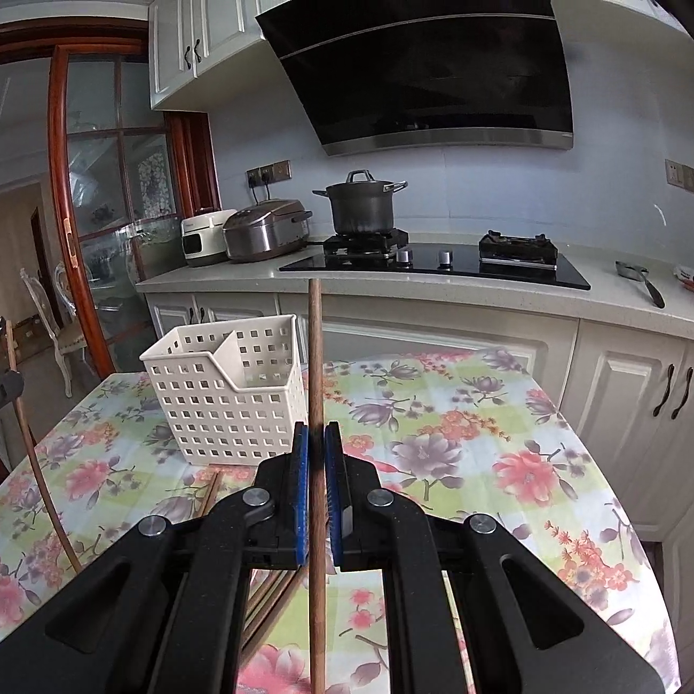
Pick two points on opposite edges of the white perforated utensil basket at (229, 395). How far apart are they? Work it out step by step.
Physical span ≈ 16.2 cm
Edge pixels: (216, 322), (235, 465)
Span in the image = √((235 − 216)² + (465 − 322)²) = 144 px
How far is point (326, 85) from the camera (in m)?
0.83
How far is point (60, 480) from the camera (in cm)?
33.4
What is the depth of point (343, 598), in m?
0.20
